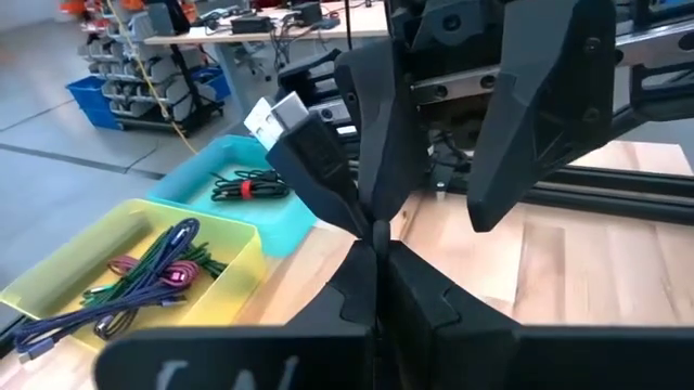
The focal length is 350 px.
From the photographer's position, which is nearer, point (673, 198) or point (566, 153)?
point (566, 153)

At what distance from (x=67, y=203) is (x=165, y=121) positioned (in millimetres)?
969

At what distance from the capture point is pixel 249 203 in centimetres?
57.2

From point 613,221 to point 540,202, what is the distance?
82 mm

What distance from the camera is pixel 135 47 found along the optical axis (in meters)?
2.456

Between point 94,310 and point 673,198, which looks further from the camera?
point 673,198

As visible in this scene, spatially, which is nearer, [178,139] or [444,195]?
[444,195]

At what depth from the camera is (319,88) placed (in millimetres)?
176

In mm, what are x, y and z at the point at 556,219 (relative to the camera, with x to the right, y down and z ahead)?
(262, 26, 442)

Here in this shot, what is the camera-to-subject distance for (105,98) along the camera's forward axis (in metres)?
3.183

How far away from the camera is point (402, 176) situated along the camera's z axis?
135mm

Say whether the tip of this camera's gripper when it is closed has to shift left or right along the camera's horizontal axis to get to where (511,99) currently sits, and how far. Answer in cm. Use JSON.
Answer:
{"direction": "right", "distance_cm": 3.8}

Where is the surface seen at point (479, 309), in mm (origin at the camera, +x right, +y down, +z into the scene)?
(24, 20, 65)

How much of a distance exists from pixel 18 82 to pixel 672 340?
7.009 metres

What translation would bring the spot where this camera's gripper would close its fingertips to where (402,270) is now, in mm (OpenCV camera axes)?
(3, -2, -25)

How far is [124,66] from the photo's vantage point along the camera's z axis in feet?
9.155

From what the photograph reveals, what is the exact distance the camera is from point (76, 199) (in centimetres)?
245.2

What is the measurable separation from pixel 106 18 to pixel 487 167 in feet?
10.780

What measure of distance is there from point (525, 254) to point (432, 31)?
0.340 m

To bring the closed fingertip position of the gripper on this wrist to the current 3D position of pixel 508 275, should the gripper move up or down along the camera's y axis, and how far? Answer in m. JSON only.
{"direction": "down", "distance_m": 0.067}

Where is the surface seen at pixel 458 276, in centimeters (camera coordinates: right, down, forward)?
(12.3, 8.9, 39.8)

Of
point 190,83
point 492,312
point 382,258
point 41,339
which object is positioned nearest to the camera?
point 492,312

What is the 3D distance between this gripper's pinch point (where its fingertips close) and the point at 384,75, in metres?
0.073

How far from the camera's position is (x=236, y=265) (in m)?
0.386

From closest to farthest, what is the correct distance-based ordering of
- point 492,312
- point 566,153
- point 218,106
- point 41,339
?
point 492,312
point 566,153
point 41,339
point 218,106

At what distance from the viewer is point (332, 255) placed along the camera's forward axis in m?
0.456

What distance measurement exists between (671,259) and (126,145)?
3587 millimetres
